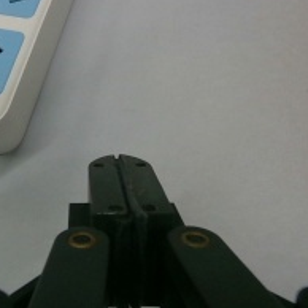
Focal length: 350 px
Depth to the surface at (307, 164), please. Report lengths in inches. 6.7 inches
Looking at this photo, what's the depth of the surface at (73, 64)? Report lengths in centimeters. 17.8 centimeters
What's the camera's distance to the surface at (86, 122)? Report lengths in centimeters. 16.6 centimeters
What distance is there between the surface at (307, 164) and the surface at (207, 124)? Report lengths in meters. 0.047 meters
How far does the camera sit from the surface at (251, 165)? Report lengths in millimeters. 167 millimeters
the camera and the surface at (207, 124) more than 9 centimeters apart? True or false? True
